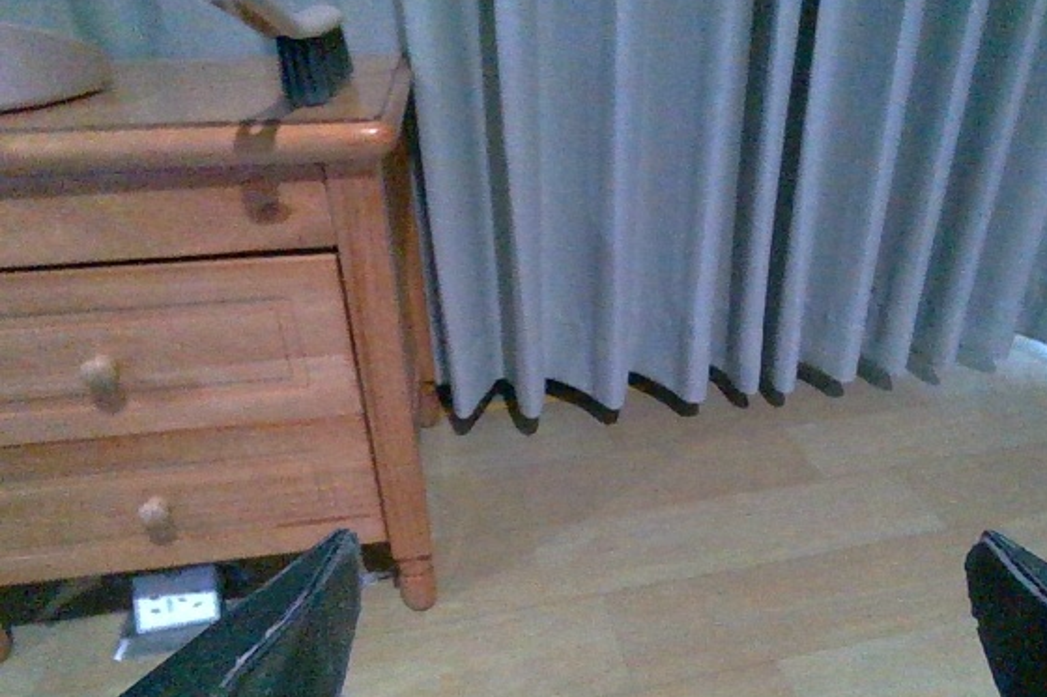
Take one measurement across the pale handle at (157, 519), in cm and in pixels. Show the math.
Physical size ≈ 3.9 cm
Endpoints: (147, 499), (167, 539)
Size in the image = √((167 − 147)² + (539 − 499)²) = 45 px
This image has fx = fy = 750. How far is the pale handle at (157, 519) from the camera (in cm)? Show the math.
Depth = focal length × physical size / size in the image = 750 × 3.9 / 45 = 65.0 cm
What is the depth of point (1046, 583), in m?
0.086
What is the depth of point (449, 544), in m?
0.941
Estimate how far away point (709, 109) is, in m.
0.842
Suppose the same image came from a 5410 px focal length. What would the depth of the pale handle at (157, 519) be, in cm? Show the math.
Depth = focal length × physical size / size in the image = 5410 × 3.9 / 45 = 468.9 cm
